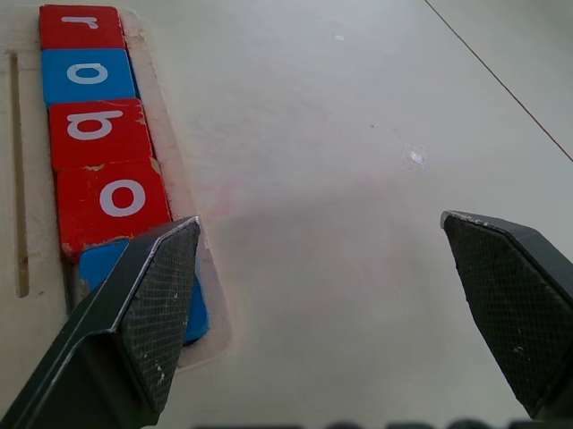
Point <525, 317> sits 0.07 meters from the camera.
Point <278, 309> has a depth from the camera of 0.11 meters.
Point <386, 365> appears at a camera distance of 0.11 meters.
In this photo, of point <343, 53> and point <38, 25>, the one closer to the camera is point <38, 25>.
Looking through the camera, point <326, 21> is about 0.22 meters away.
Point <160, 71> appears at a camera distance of 0.16 meters.
